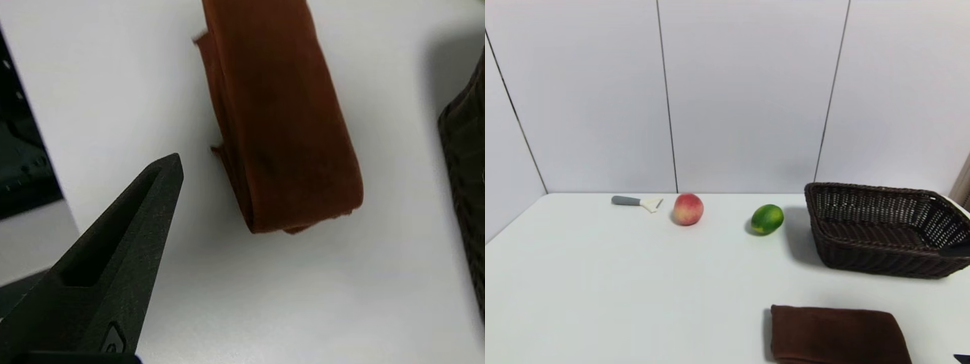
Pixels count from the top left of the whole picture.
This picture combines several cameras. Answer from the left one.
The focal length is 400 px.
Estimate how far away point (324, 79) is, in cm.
30.3
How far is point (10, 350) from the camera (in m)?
0.064
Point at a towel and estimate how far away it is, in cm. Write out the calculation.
Position in the image: (280, 107)
Endpoints: (218, 122), (333, 85)
Size in the image = √((333 - 218)² + (122 - 85)²) = 121 px
Actual size ≈ 9.1 cm
Distance = focal length · actual size / size in the image = 400 · 9.1 / 121 = 30.1 cm
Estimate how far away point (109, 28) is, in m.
0.288
